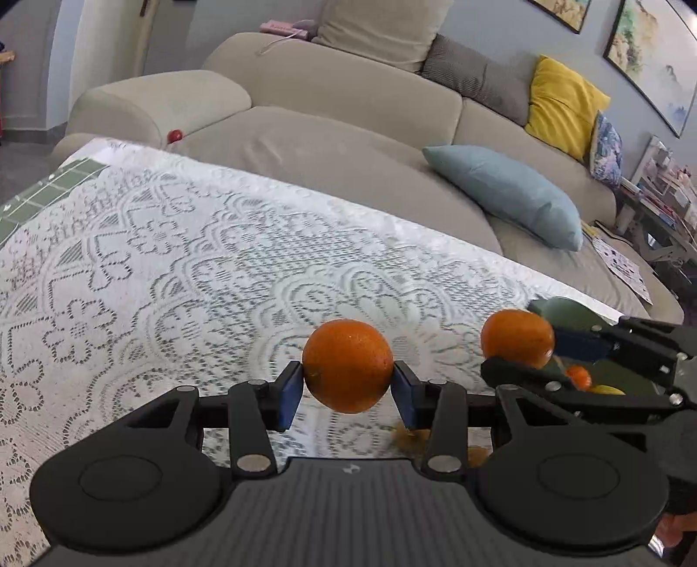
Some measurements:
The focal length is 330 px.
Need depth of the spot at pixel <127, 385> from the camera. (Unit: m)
0.172
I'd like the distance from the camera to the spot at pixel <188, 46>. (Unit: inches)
39.9
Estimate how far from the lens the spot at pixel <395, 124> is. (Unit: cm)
105.1
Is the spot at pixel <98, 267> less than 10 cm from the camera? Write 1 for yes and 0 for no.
0
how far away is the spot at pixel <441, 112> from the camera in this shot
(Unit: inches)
41.3
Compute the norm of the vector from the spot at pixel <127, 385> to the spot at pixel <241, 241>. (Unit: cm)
19.8
